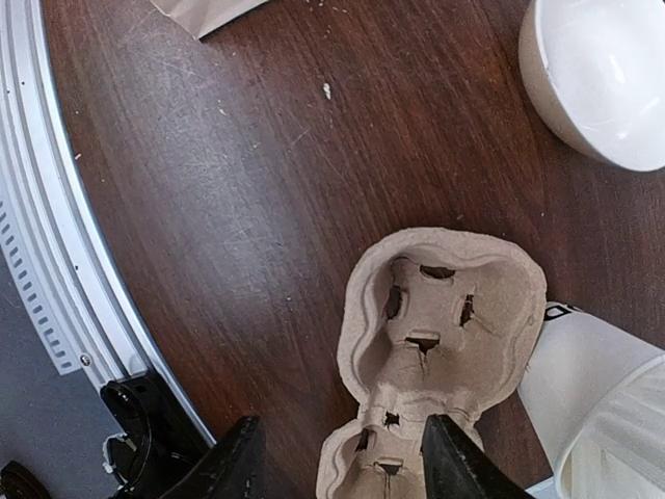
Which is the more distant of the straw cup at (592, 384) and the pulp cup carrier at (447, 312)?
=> The pulp cup carrier.
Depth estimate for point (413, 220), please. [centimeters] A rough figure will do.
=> Around 20cm.
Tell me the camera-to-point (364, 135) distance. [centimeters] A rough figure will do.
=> Around 19cm.
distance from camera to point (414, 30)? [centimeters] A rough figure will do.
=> Around 18cm.
